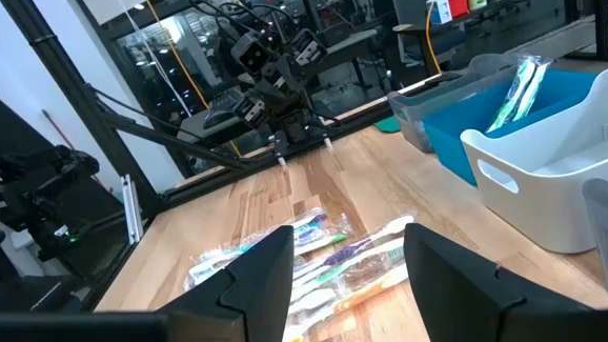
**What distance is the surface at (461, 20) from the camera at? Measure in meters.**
2.228 m

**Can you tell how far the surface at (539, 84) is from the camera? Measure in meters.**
0.437 m

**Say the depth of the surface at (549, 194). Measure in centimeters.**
24.0 cm

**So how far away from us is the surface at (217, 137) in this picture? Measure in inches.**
45.3 in

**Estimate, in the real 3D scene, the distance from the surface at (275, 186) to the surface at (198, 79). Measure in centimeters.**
331.5 cm

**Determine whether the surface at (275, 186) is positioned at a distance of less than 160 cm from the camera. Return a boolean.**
True

